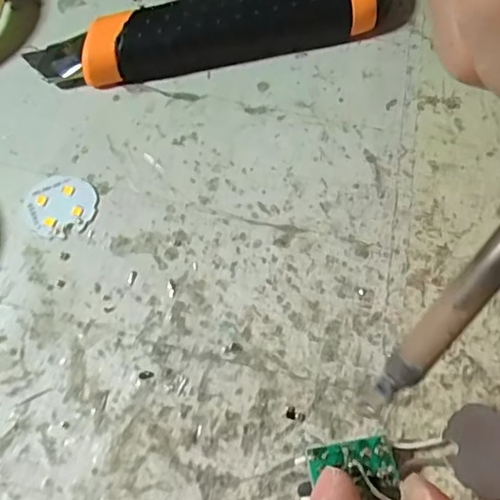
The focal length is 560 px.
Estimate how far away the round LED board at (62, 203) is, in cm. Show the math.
Edge pixels: (25, 207), (98, 207)
Physical size ≈ 2.6 cm
Size in pixels = 98 - 25 = 73 px
Distance = focal length · physical size / size in pixels = 560 · 2.6 / 73 = 19.9 cm
